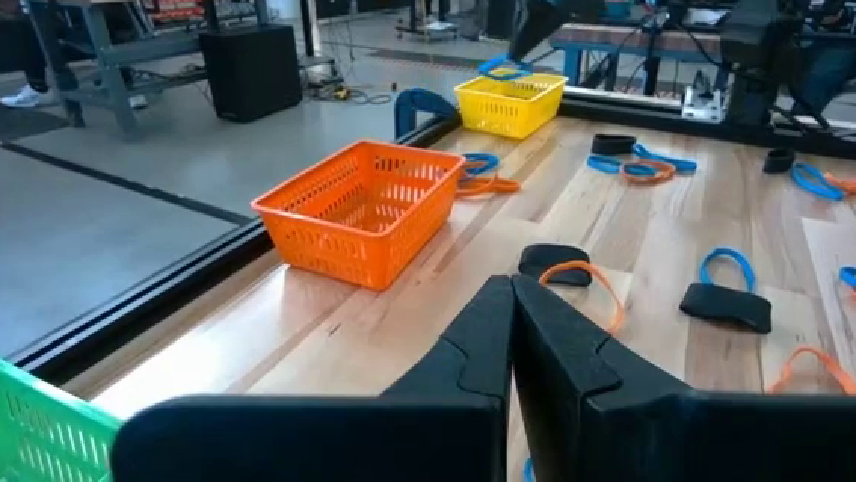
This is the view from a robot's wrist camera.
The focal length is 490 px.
Say the green basket at pixel (49, 434) is blown rightward. Does it drift toward the edge or the middle of the image?
the middle
If this photo were printed as a transparency, would the green basket at pixel (49, 434) appear on the left or right when viewed face-down?
right
